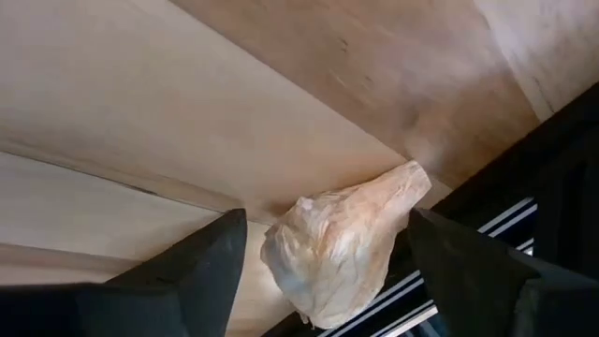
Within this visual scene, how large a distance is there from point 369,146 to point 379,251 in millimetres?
35

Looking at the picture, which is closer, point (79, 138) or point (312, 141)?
point (79, 138)

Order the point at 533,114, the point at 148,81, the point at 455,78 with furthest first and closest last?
the point at 533,114, the point at 455,78, the point at 148,81

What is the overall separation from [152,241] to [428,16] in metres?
0.110

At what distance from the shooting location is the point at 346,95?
0.086 meters

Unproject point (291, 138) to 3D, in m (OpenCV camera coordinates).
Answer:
(-0.005, -0.009, 0.091)

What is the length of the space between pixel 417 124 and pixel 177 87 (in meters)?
0.075

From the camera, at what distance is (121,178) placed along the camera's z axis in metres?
0.084

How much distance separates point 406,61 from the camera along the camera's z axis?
8.4cm

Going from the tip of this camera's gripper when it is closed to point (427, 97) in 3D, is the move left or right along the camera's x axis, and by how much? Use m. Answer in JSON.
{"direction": "right", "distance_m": 0.027}

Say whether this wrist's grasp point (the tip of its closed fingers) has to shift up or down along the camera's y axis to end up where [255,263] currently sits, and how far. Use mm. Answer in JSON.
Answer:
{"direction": "down", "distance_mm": 23}

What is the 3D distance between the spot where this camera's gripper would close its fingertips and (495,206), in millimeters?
73

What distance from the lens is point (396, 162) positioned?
0.113m

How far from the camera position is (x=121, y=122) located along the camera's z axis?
0.073 m

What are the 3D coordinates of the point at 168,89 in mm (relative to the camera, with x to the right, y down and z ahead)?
(-32, -19, 71)

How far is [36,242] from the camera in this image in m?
0.092

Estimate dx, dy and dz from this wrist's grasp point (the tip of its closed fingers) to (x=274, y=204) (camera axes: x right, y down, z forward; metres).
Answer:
(-0.022, -0.006, 0.002)

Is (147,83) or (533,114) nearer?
(147,83)

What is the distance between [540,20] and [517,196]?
69mm

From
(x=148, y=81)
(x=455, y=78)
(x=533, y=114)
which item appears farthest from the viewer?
(x=533, y=114)

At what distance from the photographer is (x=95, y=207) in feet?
0.291

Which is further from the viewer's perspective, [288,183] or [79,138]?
[288,183]

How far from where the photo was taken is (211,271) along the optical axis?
73 mm

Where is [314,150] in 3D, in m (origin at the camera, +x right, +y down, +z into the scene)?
(0.002, -0.006, 0.097)

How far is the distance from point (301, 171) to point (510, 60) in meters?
0.074

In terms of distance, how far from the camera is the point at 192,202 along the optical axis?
0.098 metres

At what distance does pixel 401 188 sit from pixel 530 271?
51mm
